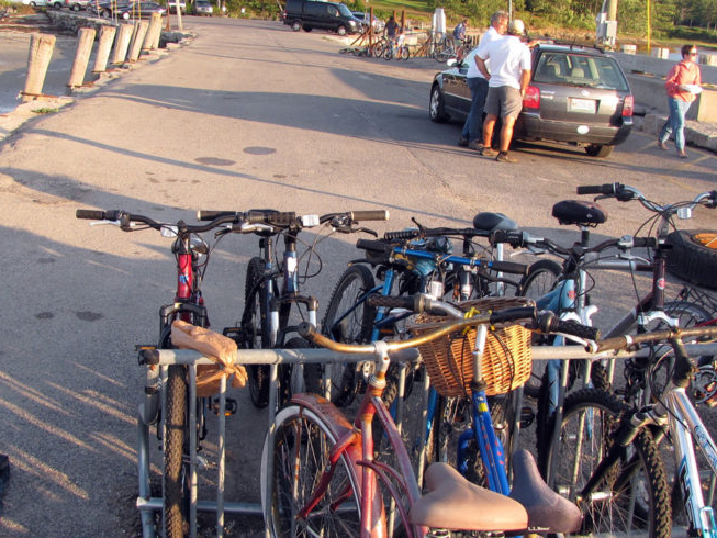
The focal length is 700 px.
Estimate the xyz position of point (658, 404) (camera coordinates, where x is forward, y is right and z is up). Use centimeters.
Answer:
(265, 114, -52)

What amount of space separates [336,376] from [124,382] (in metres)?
1.37

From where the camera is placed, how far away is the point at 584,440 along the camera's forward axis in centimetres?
319

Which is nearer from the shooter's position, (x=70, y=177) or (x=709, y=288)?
(x=709, y=288)

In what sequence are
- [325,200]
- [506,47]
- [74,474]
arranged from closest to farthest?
[74,474]
[325,200]
[506,47]

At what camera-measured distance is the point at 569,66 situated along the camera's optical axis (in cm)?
1169

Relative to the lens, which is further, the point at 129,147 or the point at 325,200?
the point at 129,147

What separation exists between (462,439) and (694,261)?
3893 mm

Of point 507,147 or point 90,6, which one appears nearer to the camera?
point 507,147

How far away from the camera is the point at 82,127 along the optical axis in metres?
12.0

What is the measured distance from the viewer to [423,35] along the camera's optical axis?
42.9 m

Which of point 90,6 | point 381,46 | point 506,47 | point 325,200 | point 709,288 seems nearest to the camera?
point 709,288

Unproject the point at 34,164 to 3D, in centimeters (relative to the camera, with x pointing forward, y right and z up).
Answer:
(956, -442, 143)

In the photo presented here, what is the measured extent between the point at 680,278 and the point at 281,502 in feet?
14.8

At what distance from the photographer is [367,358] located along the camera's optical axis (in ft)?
8.34

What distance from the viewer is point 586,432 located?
3.13 meters

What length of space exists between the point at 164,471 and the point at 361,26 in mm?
49761

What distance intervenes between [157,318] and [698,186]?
887 cm

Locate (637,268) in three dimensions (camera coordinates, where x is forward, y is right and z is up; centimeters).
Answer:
(399, 160, 0)

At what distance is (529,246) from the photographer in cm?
400

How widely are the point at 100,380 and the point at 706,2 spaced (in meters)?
75.3

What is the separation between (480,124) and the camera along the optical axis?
12.4m

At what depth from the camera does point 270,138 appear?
40.8 feet
